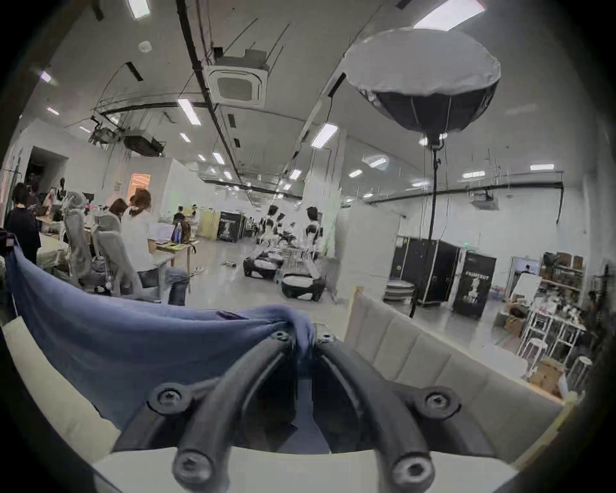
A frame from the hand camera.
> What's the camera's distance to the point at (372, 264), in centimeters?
Around 307 cm
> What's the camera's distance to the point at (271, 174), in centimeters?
Around 768 cm
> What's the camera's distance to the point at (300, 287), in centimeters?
Around 278 cm
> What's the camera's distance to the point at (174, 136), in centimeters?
Around 483 cm
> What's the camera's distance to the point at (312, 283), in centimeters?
Around 286 cm
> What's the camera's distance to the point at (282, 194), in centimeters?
Around 746 cm
